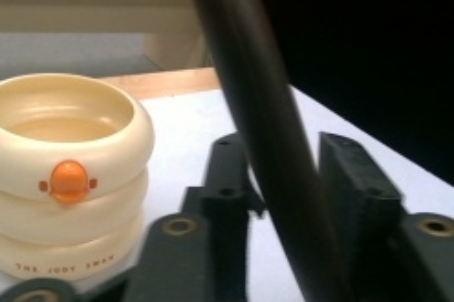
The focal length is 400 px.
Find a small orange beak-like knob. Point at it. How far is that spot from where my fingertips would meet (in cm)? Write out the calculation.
Where the fingertips would meet: pixel (278, 167), depth ≈ 11.2 cm
Small orange beak-like knob: pixel (70, 189), depth ≈ 19.2 cm
Forward = object depth - fingertip depth = 19.2 - 11.2 = 8.0 cm
Right of the fingertips ≈ -9.4 cm
Down from the fingertips ≈ 1.2 cm
Straight-line distance = √(forward² + right² + down²) = √(8.0² + (-9.4)² + 1.2²) = 12.4 cm
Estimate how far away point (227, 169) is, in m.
0.095
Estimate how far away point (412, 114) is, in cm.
116.7
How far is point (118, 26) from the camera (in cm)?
160.4
